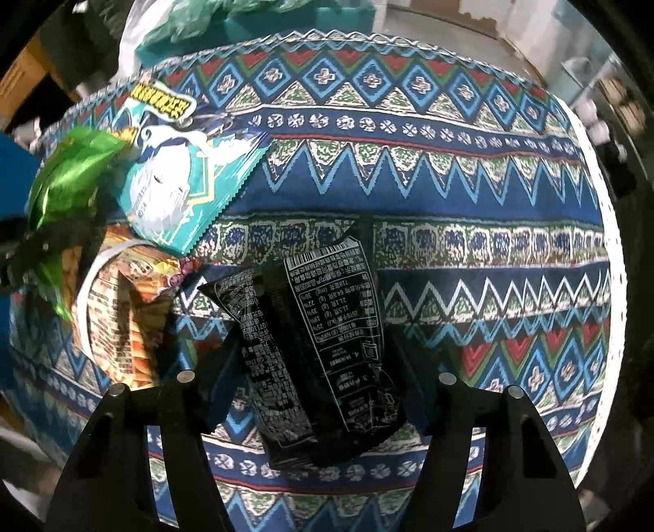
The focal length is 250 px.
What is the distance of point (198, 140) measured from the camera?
0.416 ft

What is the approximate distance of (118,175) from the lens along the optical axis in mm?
131

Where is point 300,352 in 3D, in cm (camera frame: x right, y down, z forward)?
(-0.6, 3.2, 9.0)

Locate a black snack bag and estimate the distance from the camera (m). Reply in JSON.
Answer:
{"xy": [323, 352], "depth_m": 0.088}

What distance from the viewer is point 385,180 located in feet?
0.455

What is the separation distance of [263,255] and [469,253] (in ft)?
0.387

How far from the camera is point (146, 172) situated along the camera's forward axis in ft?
0.416

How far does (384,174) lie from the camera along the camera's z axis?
0.457 ft

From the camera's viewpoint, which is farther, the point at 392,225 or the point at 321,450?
the point at 392,225

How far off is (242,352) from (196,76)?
20.6 cm

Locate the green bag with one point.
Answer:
(69,176)

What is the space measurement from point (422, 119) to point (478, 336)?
0.143 meters

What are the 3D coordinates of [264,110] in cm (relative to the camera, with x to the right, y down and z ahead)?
(-3.4, -10.3, 14.3)

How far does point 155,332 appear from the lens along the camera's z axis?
0.371 ft

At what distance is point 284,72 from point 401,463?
261 millimetres

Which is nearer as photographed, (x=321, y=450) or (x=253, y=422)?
(x=321, y=450)

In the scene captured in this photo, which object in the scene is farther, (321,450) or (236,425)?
(236,425)

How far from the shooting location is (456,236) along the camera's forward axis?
130 millimetres

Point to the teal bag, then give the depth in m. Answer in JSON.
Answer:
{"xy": [180, 180], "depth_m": 0.128}

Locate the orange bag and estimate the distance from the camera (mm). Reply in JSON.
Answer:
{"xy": [122, 319], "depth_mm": 88}

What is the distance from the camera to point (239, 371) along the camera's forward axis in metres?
0.092

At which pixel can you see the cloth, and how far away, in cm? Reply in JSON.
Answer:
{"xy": [470, 204], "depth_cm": 13.2}
